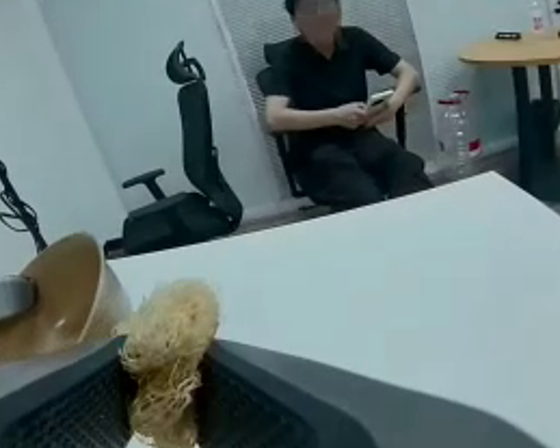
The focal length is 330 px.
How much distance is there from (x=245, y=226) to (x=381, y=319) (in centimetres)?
184.2

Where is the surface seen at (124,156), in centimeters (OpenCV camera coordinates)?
(-103.0, -44.7, 198.2)

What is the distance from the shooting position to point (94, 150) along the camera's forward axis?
199.0cm

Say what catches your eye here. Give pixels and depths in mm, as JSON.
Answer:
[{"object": "bowl", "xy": [55, 295], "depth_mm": 170}, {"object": "scrubber", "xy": [167, 364], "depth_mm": 89}]

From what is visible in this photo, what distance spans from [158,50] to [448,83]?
1.750 m

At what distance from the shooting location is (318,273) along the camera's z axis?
412 mm

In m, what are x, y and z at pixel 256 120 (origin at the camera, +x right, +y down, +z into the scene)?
(-0.126, -0.626, 1.935)

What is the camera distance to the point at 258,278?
43.0 centimetres

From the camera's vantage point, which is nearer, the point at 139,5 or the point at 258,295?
the point at 258,295

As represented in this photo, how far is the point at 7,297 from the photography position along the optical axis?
14.3 centimetres

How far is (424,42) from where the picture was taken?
5.768ft

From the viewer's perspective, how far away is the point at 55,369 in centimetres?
6.8

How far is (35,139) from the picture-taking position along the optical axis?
1.534 m

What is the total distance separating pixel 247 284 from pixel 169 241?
0.925m

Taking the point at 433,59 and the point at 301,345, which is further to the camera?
the point at 433,59

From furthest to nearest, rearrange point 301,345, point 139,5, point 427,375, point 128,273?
point 139,5 > point 128,273 > point 301,345 > point 427,375

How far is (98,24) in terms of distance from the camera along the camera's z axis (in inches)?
62.35

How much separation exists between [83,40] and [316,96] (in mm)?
1563
